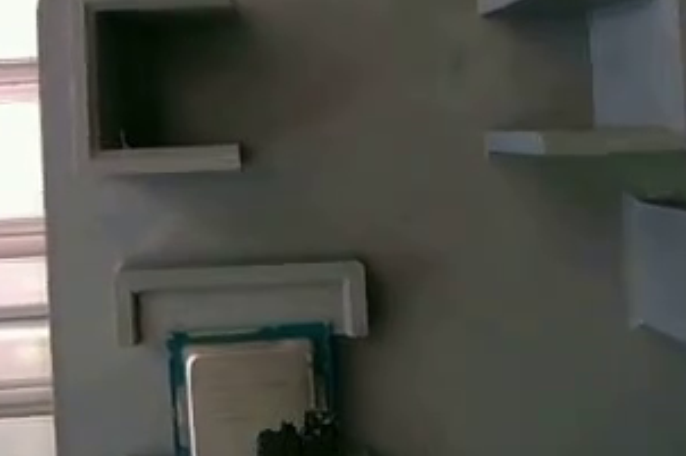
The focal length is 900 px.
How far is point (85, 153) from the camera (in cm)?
17.7
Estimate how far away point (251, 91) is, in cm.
21.7
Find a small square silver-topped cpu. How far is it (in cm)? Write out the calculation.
Location: (251, 384)
Edges: (178, 410), (312, 410)
Apparent span = 312 - 178 = 134 px
Actual span ≈ 3.0 cm
Depth = focal length × actual span / apparent span = 900 × 3.0 / 134 = 20.1 cm
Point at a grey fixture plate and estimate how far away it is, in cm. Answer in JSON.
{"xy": [507, 400], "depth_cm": 21.9}
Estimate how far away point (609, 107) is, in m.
0.212
